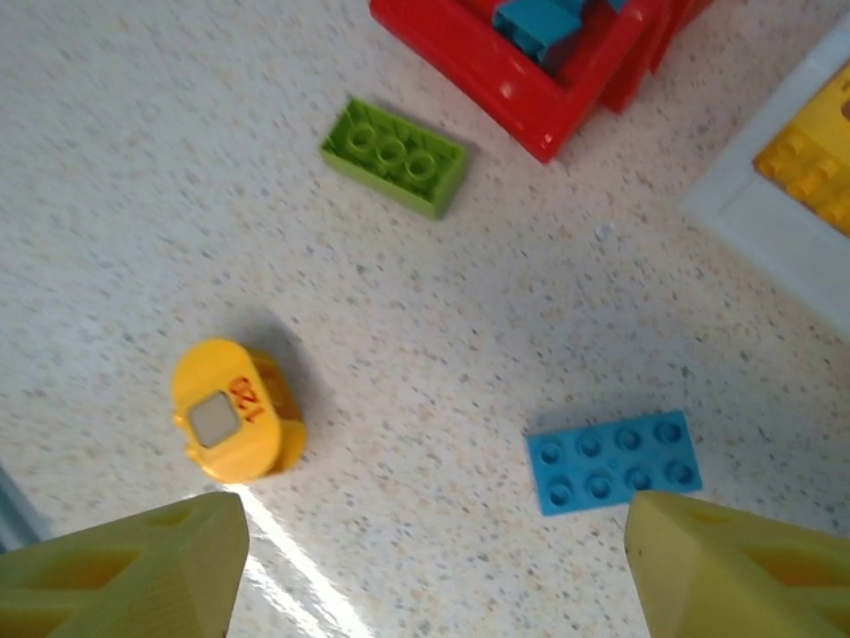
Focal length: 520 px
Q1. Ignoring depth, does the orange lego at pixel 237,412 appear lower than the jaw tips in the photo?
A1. no

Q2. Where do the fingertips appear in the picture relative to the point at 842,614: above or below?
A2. above

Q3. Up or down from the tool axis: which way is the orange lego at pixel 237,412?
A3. down

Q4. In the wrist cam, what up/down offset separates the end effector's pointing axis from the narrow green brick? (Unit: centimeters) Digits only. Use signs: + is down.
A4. -3

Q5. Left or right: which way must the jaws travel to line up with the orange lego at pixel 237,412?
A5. left

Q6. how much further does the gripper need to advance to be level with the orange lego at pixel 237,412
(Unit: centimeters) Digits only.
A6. 11

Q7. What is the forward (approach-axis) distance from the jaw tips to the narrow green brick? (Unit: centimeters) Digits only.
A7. 18

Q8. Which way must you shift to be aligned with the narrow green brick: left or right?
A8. left

